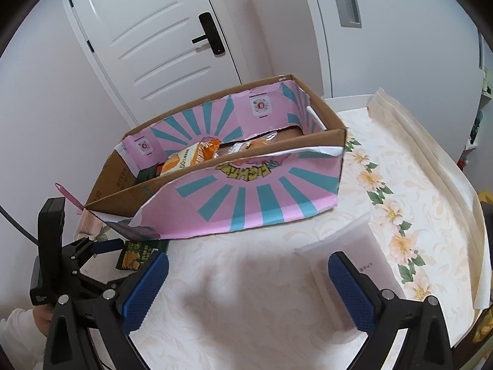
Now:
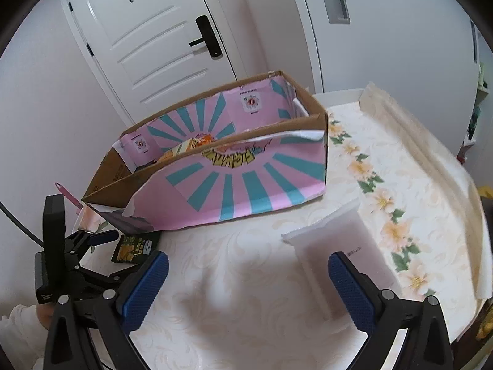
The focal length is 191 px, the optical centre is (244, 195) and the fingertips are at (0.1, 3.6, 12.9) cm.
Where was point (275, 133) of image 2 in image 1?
[294, 148]
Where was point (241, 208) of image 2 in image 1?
[252, 219]
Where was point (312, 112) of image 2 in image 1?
[330, 126]
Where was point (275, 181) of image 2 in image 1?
[289, 193]
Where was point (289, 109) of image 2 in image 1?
[299, 115]
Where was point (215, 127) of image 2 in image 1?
[223, 130]
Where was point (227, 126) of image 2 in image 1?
[235, 130]
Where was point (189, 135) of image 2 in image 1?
[195, 139]
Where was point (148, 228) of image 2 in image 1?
[154, 236]
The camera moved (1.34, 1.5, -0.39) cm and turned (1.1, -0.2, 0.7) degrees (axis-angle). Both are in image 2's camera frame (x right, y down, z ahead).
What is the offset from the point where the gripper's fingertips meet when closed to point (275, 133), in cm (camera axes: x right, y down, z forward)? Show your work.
Match in image 1: (294, 148)
Lens distortion: small
Without the rotation = (294, 148) rotated by (-1.1, 0.2, -0.7) degrees = (294, 151)
Parallax in x = 294 − 275 = 19 px
Pixels from centre = 294 − 244 = 50 px
Depth = (focal length × move right − pixels from centre × move ahead) / parallax = (191 × 1.34 − 50 × (-0.39)) / 19 = (255.94 − (-19.5)) / 19 = 275.44 / 19 = 14.5 cm
Right of the camera ≈ 2.5 cm
Down from the camera ≈ -4.9 cm
From the fingertips = (right, down, depth) − fingertips = (2.5, -4.9, 14.5) − (0.1, 3.6, 12.9) = (2.4, -8.5, 1.6) cm
Between the fingers? no
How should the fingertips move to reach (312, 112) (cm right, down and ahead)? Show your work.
Match in image 1: (330, 126)
Lens distortion: too large to triangulate
Estimated depth ≈ 16.7 cm
Right of the camera ≈ 6.6 cm
Down from the camera ≈ -8.2 cm
From the fingertips = (right, down, depth) − fingertips = (6.6, -8.2, 16.7) − (0.1, 3.6, 12.9) = (6.5, -11.8, 3.8) cm
Between the fingers? no
